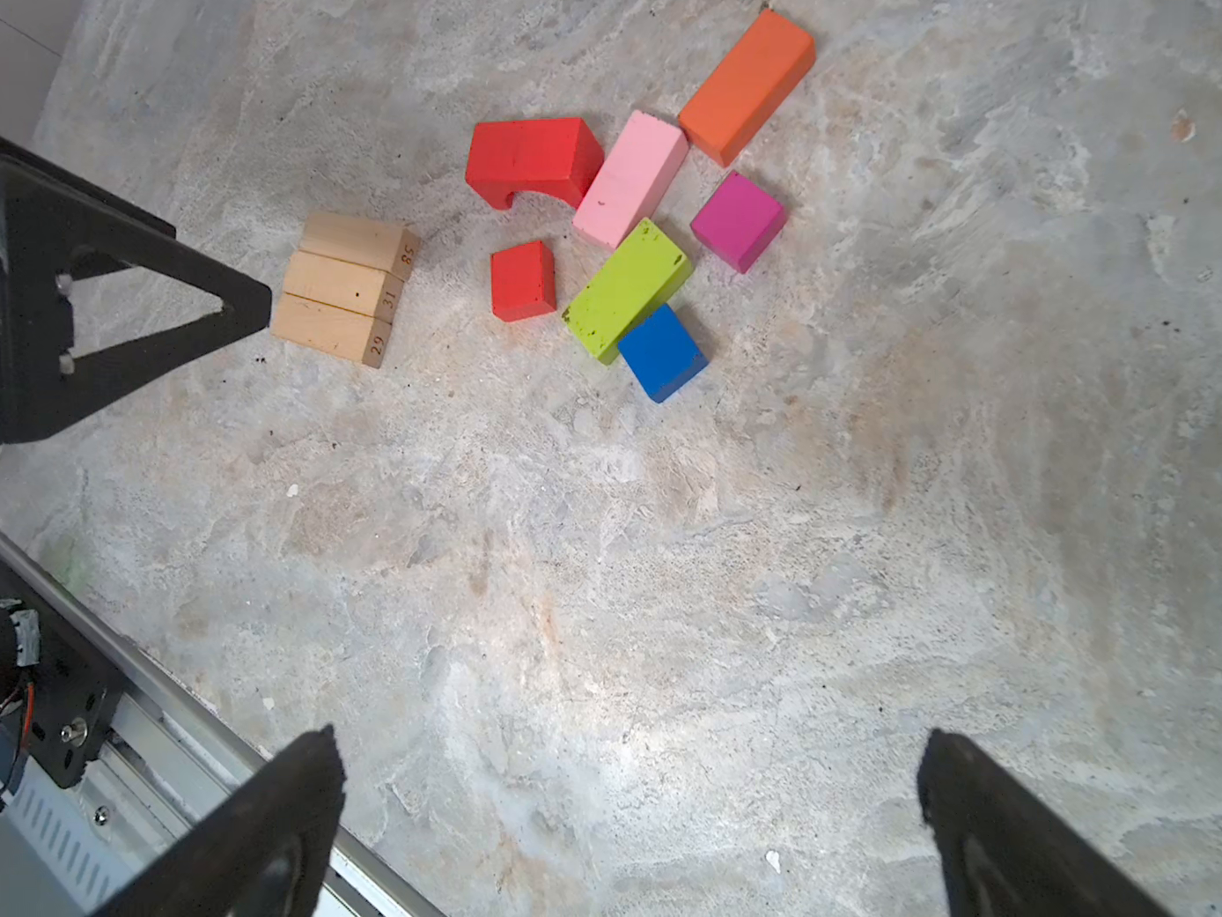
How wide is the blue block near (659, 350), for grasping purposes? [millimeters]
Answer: It measures about 29 millimeters.
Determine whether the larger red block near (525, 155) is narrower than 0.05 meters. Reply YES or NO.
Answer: YES
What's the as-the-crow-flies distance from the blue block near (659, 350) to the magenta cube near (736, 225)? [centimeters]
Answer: Approximately 6.2 centimeters.
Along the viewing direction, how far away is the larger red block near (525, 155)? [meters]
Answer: 0.292 meters or so.
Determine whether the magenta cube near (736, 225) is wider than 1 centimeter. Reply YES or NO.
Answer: YES
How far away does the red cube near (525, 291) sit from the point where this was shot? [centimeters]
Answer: Maybe 29.8 centimeters.
